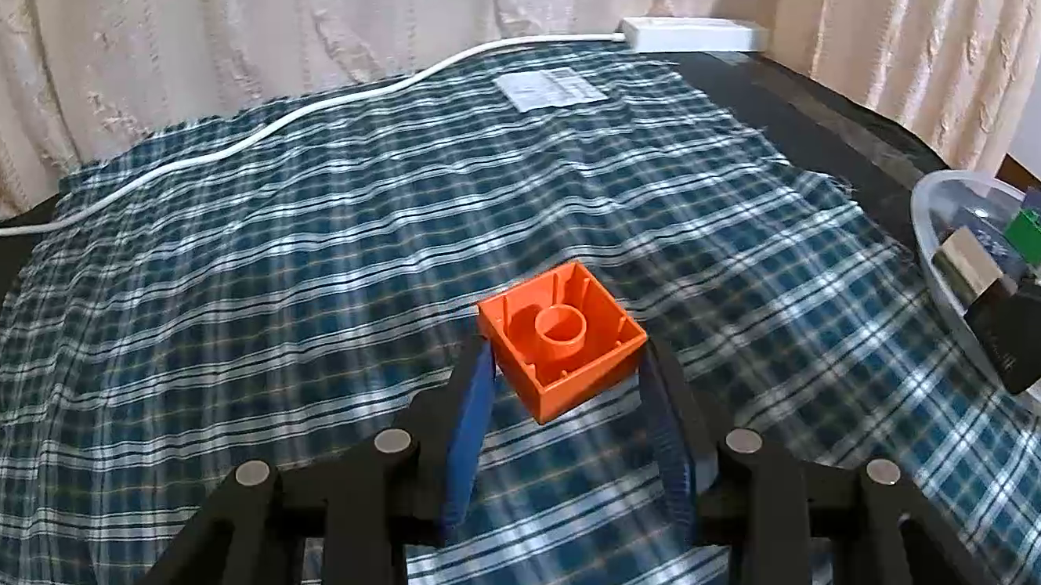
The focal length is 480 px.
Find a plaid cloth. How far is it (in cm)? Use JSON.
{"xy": [258, 313], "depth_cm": 20.9}
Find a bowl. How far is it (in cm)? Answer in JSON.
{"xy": [938, 287], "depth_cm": 19.9}
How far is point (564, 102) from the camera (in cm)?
38.7
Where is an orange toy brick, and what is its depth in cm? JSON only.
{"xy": [560, 338], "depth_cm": 12.1}
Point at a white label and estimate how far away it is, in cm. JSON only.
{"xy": [548, 90], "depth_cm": 40.5}
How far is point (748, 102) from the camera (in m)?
0.40
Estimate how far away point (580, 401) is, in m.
0.11
